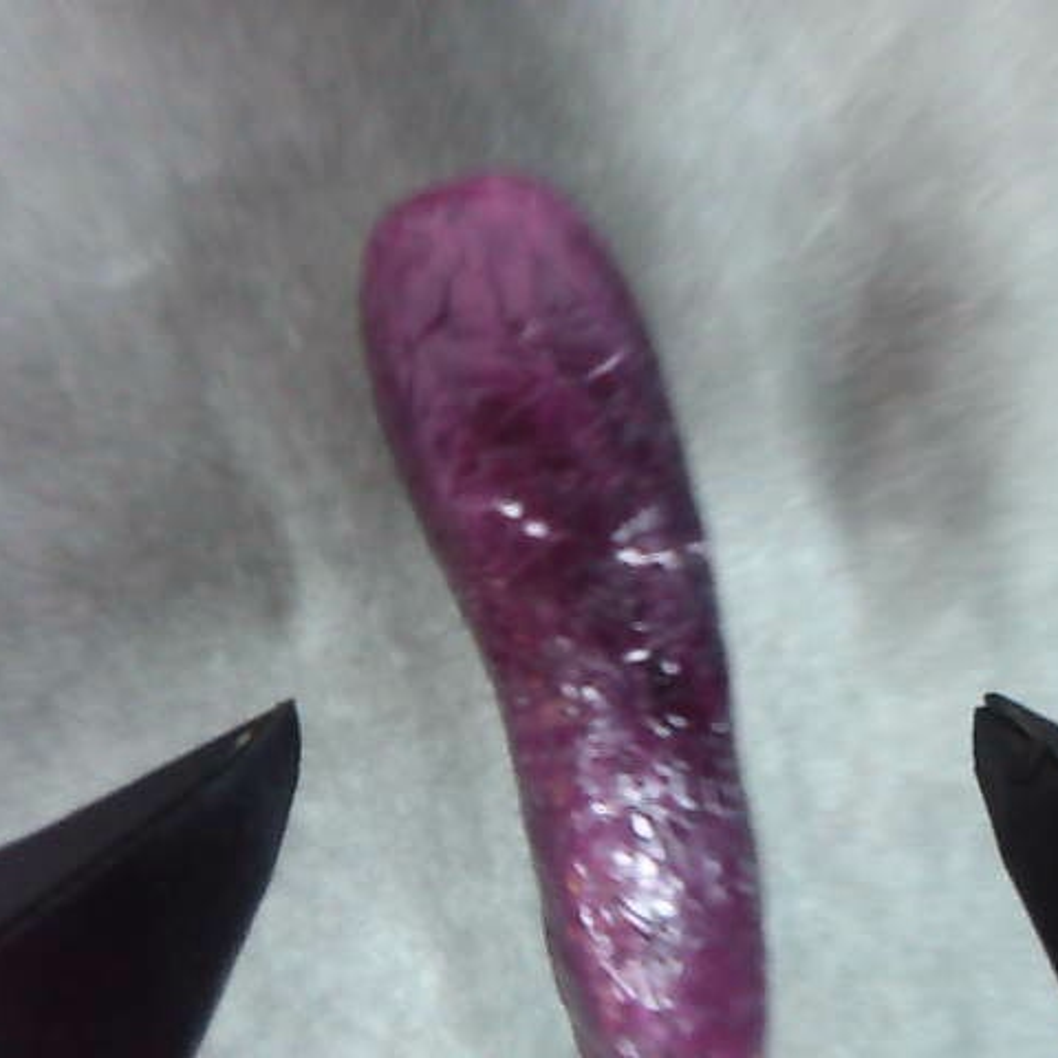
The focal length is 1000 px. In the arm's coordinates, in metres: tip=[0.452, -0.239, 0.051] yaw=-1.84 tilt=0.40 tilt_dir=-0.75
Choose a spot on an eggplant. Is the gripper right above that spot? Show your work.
Eggplant: pixel (583, 638)
Spot straight below the gripper: (639, 732)
Error right in the image ~ -0.008 m
Error up in the image ~ 0.013 m
Image right, in the arm's axes = (cos(yaw), sin(yaw)) = (cos(-1.84), sin(-1.84)) = (-0.266, -0.964)
Image up, in the arm's axes = (-sin(yaw), cos(yaw)) = (0.964, -0.266)
Move = error right * image right + error up * image up = -0.008 * (-0.266, -0.964) + 0.013 * (0.964, -0.266) = (0.015, 0.004) m
New position = tip + move = (0.452, -0.239) + (0.015, 0.004) = (0.467, -0.235) m
Distance to move = sqrt(0.015**2 + 0.004**2) = 0.016 m
Lined up (within 0.02 m)? 0.016 < 0.02, so yes
